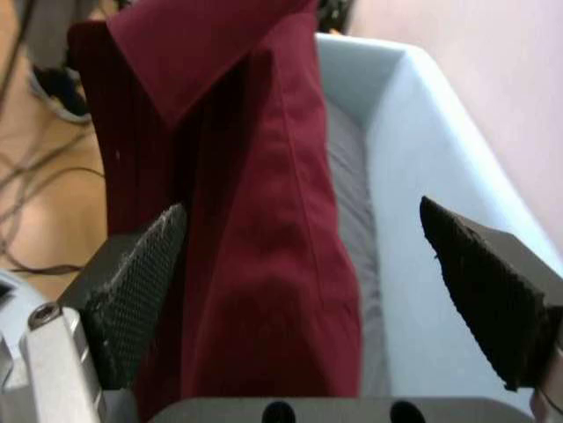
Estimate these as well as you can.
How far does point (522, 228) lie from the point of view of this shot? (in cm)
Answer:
61.3 cm
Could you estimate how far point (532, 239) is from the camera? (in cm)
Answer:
59.1 cm
